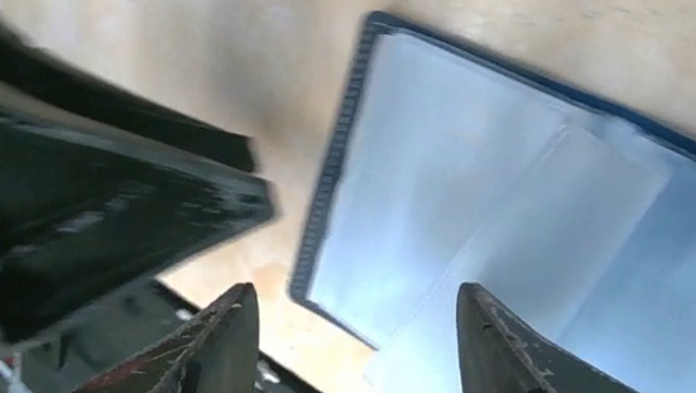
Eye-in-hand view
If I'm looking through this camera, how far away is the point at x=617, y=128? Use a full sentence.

In this image, the depth of the point at x=617, y=128 is roughly 15.8 centimeters.

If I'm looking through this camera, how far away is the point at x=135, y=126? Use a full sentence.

In this image, the depth of the point at x=135, y=126 is roughly 20.0 centimeters.

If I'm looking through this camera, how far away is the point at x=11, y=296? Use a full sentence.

In this image, the depth of the point at x=11, y=296 is roughly 16.6 centimeters.

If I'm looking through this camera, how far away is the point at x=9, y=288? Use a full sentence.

In this image, the depth of the point at x=9, y=288 is roughly 16.6 centimeters.

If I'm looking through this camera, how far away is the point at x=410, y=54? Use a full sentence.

In this image, the depth of the point at x=410, y=54 is roughly 19.5 centimeters.

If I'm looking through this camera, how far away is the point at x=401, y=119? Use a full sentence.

In this image, the depth of the point at x=401, y=119 is roughly 19.9 centimeters.

